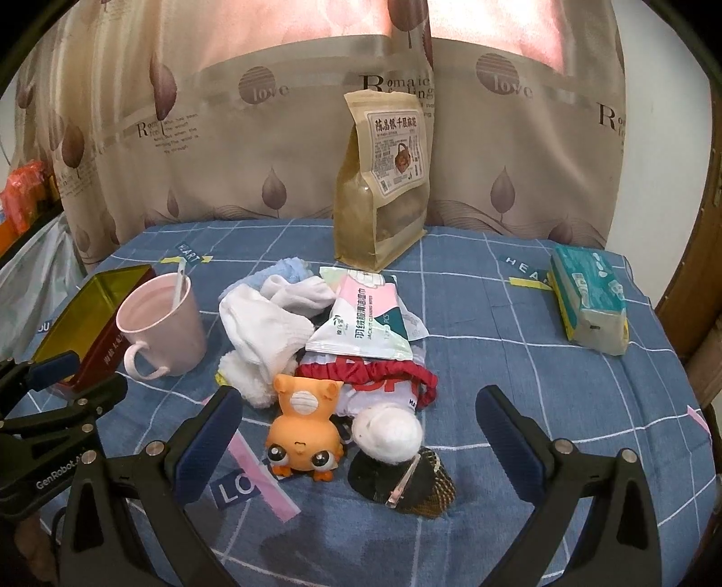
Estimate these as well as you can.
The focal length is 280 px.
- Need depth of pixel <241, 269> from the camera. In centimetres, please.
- It's about 40.5 centimetres away.
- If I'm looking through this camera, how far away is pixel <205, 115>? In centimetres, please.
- Approximately 40.1 centimetres.
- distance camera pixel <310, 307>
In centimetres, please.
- Its depth is about 27.5 centimetres.
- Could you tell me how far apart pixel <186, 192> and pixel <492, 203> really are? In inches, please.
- My estimate is 26.5 inches.
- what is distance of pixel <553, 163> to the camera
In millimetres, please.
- Roughly 367 millimetres.
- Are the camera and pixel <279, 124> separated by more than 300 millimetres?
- yes
